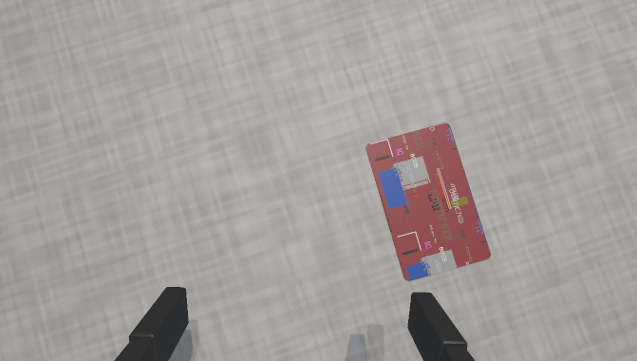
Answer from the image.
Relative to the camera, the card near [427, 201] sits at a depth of 0.203 meters.
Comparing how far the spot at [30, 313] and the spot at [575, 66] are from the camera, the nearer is the spot at [30, 313].
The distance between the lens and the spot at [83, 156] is 0.191 meters.
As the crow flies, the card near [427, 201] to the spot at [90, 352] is 0.216 meters.
